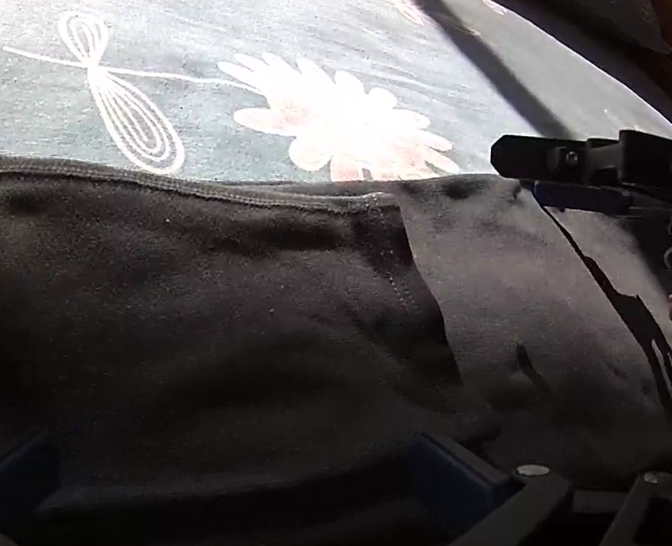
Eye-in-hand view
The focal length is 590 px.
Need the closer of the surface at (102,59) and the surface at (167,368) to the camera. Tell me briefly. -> Pretty sure it's the surface at (167,368).
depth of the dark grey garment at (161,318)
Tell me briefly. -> 0.17 m from the camera.
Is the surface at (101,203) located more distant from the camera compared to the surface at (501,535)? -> yes
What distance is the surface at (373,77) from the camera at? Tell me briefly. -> It's roughly 0.40 m from the lens.
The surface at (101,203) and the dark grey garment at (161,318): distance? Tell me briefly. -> approx 0.05 m
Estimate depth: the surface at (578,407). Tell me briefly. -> 0.25 m.
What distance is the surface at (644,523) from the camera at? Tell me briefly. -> The depth is 0.08 m.
